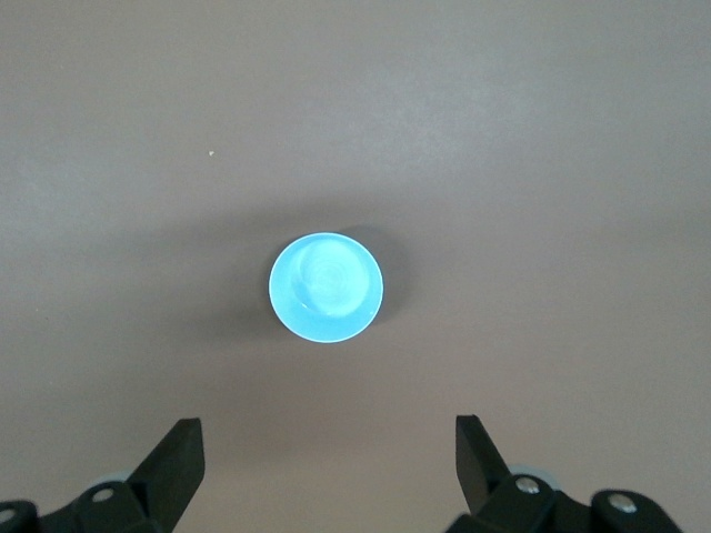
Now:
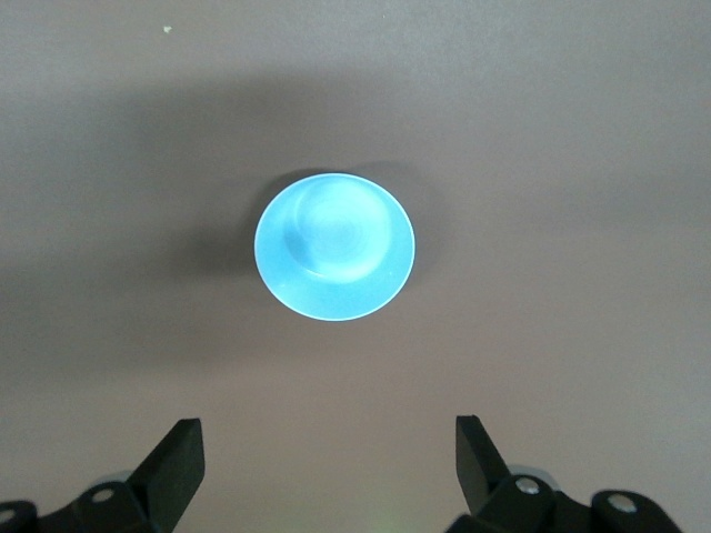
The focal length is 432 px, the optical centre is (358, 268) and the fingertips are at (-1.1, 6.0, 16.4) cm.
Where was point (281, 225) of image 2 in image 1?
[289, 277]
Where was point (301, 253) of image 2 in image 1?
[305, 296]
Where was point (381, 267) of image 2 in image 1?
[365, 299]
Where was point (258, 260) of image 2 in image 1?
[273, 301]
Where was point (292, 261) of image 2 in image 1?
[299, 302]
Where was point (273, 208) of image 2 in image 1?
[281, 262]
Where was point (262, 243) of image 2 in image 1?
[275, 288]
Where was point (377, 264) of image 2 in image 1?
[362, 298]
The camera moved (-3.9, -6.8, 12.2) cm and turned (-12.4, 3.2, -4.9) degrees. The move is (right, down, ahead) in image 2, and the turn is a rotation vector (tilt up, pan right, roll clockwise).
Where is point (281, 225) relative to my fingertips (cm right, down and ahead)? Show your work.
Match in image 1: (289, 277)
Lens distortion: small
With the camera's turn undone = (289, 277) rotated by (12.4, -3.2, 4.9) degrees = (266, 175)
Disparity in y = 175 − 225 = -50 px
Pixels from centre = 175 − 268 = -93 px
Depth = (focal length × move down − pixels from centre × move ahead) / disparity = (432 × (-6.8) − (-93) × 12.2) / (-50) = (-2937.6 − (-1134.6)) / (-50) = -1803 / (-50) = 36.1 cm
Right of the camera = (x − centre x) × depth / focal length = (281 − 358) × 36.1 / 432 = -6.4 cm
Down from the camera = (y − centre y) × depth / focal length = (225 − 268) × 36.1 / 432 = -3.6 cm
Offset = (right, down, depth) − fingertips = (-6.4, -3.6, 36.1) − (-1.1, 6.0, 16.4) = (-5.3, -9.6, 19.7) cm
If I closed now, would that point be between the fingertips? no
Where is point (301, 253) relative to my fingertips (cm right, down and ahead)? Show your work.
Match in image 1: (305, 296)
Lens distortion: small
With the camera's turn undone = (305, 296) rotated by (12.4, -3.2, 4.9) degrees = (281, 196)
Disparity in y = 196 − 253 = -57 px
Pixels from centre = 196 − 268 = -72 px
Depth = (focal length × move down − pixels from centre × move ahead) / disparity = (432 × (-6.8) − (-72) × 12.2) / (-57) = (-2937.6 − (-878.4)) / (-57) = -2059.2 / (-57) = 36.1 cm
Right of the camera = (x − centre x) × depth / focal length = (301 − 358) × 36.1 / 432 = -4.8 cm
Down from the camera = (y − centre y) × depth / focal length = (253 − 268) × 36.1 / 432 = -1.3 cm
Offset = (right, down, depth) − fingertips = (-4.8, -1.3, 36.1) − (-1.1, 6.0, 16.4) = (-3.7, -7.3, 19.7) cm
If I closed now, would that point be between the fingertips? no
